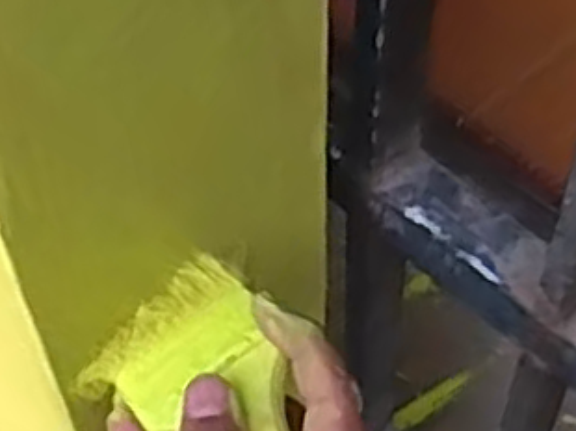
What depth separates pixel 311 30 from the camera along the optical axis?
411 mm

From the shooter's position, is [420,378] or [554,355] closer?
[554,355]

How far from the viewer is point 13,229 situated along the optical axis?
0.358m

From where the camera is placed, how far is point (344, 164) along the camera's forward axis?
1.774ft

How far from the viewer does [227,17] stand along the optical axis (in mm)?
374

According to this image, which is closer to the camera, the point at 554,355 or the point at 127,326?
the point at 127,326

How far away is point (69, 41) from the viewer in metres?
0.329

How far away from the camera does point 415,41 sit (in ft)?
1.570

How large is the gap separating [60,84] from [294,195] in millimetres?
158

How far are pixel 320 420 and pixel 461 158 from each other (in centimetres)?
68.4

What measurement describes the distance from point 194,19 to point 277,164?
3.97 inches

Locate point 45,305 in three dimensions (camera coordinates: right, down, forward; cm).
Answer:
(-8.2, 3.1, 39.4)

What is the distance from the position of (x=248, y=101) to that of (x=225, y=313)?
0.252ft

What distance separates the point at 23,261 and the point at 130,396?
0.064 meters

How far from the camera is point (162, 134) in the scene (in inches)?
15.31

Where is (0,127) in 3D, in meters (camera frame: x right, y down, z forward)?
(-0.080, -0.024, 0.328)

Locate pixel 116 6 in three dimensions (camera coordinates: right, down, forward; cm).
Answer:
(-4.9, -6.0, 33.4)

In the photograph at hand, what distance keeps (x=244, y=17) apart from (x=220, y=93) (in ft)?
0.102

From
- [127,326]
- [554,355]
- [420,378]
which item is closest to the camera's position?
[127,326]

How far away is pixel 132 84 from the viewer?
0.361m

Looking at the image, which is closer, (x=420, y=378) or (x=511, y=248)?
(x=511, y=248)

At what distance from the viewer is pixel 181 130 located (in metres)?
0.395

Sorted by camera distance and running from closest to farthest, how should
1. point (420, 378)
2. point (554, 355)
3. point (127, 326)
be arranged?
point (127, 326) → point (554, 355) → point (420, 378)
